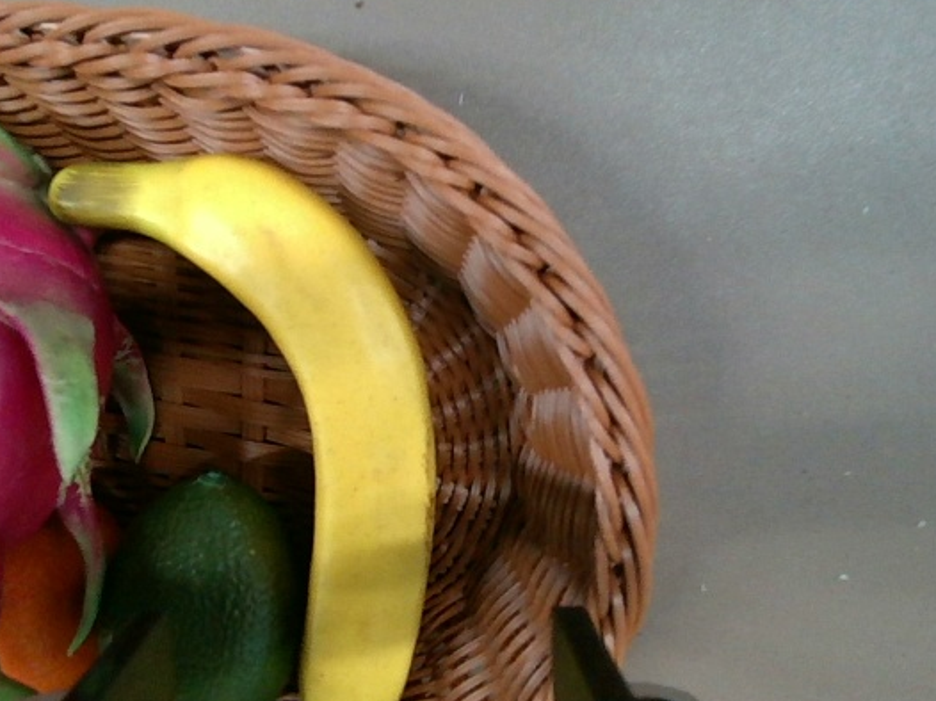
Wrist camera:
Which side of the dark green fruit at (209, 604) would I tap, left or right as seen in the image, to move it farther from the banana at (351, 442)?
right

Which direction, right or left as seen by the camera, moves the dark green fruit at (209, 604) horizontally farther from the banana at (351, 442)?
left

